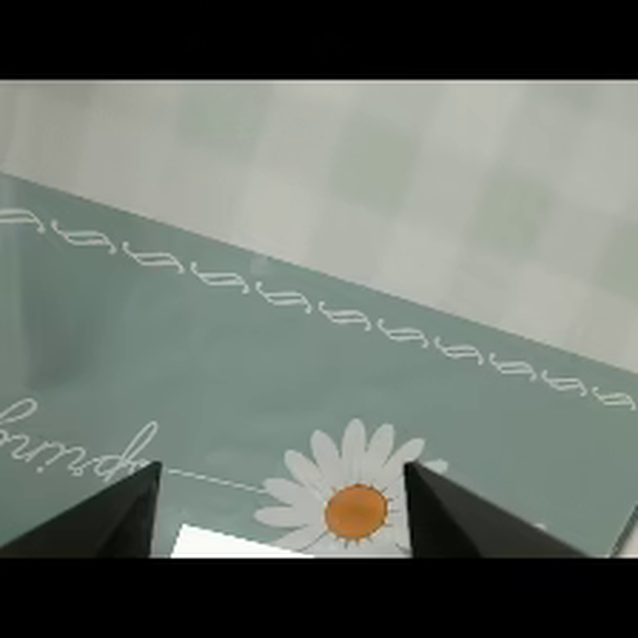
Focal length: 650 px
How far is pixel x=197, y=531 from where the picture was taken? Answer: 388 mm
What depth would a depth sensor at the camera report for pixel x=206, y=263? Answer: 341 mm
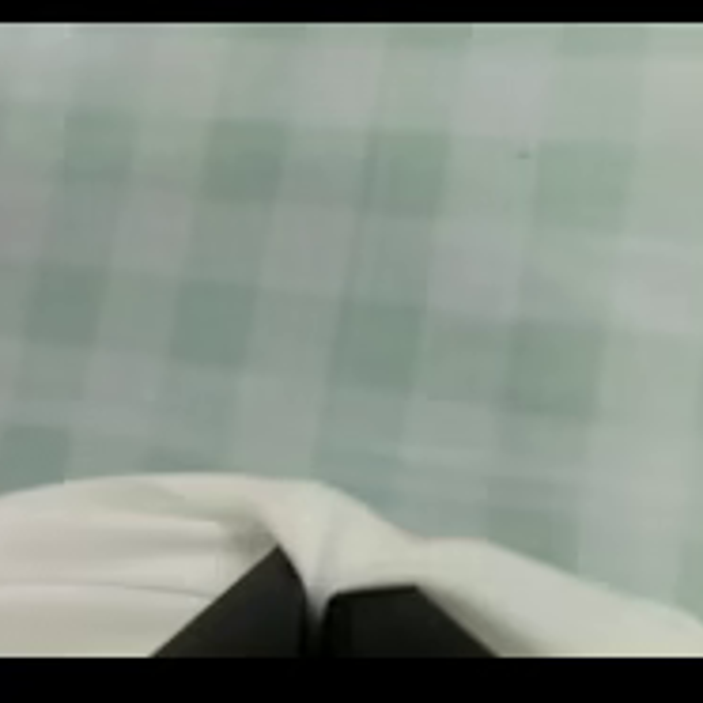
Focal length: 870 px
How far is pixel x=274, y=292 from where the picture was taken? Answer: 402 mm
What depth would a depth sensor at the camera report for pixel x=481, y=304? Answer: 383 mm
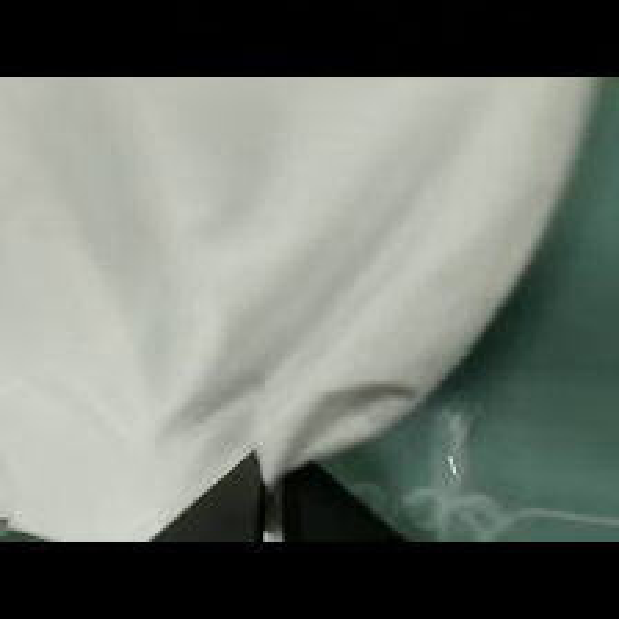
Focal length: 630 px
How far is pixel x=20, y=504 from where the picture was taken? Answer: 268 mm
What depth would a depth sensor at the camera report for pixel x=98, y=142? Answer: 189 mm
